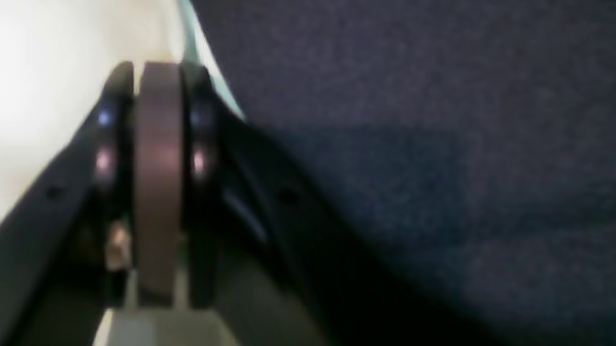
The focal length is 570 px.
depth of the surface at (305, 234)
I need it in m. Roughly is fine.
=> Approximately 0.08 meters.
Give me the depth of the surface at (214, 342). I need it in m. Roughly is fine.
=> Approximately 0.12 meters.
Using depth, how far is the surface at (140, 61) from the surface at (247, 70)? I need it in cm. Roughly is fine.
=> Approximately 2 centimeters.
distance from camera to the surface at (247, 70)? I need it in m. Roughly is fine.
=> Approximately 0.12 meters.
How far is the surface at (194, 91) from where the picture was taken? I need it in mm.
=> Approximately 98 millimeters.
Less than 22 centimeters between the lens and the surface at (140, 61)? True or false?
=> True.
